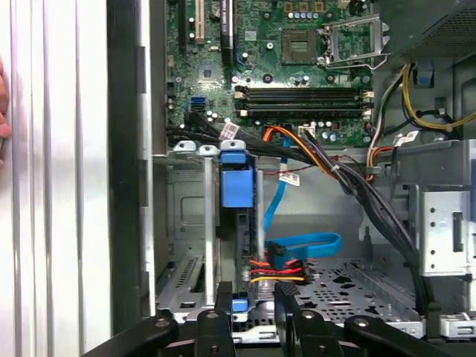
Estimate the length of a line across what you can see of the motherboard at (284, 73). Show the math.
True size ≈ 24.5 cm
Edges: (167, 73), (371, 73)
Size in pixels = 371 − 167 = 204 px
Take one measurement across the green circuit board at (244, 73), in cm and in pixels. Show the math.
True size ≈ 24.4 cm
Edges: (167, 73), (370, 73)
Size in pixels = 370 − 167 = 203 px
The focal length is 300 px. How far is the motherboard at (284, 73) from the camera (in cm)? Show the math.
Distance = focal length × true size / size in pixels = 300 × 24.5 / 204 = 36.0 cm
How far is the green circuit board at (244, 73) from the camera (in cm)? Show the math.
Distance = focal length × true size / size in pixels = 300 × 24.4 / 203 = 36.1 cm
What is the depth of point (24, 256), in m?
0.37
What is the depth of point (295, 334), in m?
0.11
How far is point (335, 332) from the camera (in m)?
0.11
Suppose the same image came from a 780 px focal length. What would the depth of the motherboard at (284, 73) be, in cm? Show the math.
Distance = focal length × true size / size in pixels = 780 × 24.5 / 204 = 93.7 cm
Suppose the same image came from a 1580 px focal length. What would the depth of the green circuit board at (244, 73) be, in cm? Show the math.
Distance = focal length × true size / size in pixels = 1580 × 24.4 / 203 = 189.9 cm
